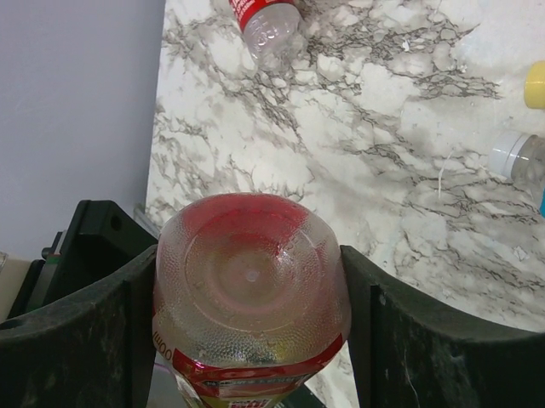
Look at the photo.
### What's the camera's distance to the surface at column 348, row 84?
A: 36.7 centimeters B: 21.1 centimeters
A: 36.7 centimeters

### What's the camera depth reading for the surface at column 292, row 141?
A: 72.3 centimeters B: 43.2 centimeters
B: 43.2 centimeters

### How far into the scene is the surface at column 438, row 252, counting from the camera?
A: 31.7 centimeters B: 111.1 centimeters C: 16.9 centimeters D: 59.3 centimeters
A: 31.7 centimeters

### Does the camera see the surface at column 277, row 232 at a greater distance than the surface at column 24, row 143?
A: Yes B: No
B: No

